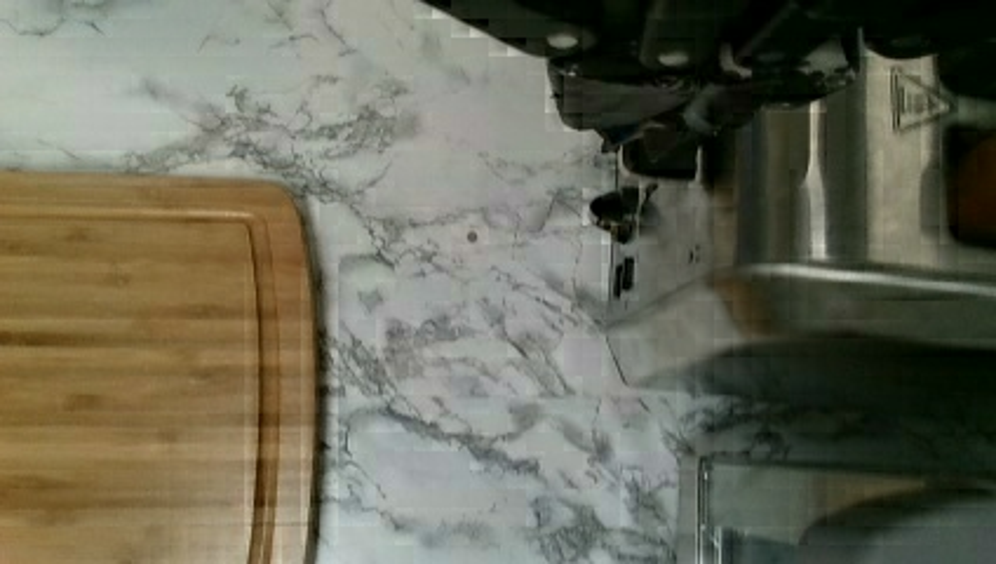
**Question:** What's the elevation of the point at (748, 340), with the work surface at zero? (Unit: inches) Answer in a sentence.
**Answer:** Measured up from the work surface, the point at (748, 340) is at 6.0 inches.

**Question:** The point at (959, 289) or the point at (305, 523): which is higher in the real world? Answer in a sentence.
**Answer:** Of the point at (959, 289) and the point at (305, 523), the point at (959, 289) is higher.

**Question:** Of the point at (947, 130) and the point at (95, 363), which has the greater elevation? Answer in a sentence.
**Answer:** Of the point at (947, 130) and the point at (95, 363), the point at (947, 130) is higher.

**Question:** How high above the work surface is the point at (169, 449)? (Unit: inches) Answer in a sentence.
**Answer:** Measured up from the work surface, the point at (169, 449) is at 0.7 inches.

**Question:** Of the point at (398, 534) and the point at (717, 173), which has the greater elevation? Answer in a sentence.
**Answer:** Of the point at (398, 534) and the point at (717, 173), the point at (717, 173) is higher.

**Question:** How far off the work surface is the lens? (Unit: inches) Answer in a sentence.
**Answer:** The camera is 15.1 inches above the work surface.

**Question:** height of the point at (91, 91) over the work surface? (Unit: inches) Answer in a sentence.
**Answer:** Relative to the work surface, the height of the point at (91, 91) is 0.0 inches.

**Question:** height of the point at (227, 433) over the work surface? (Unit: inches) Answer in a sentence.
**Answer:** The point at (227, 433) is 0.7 inches above the work surface.

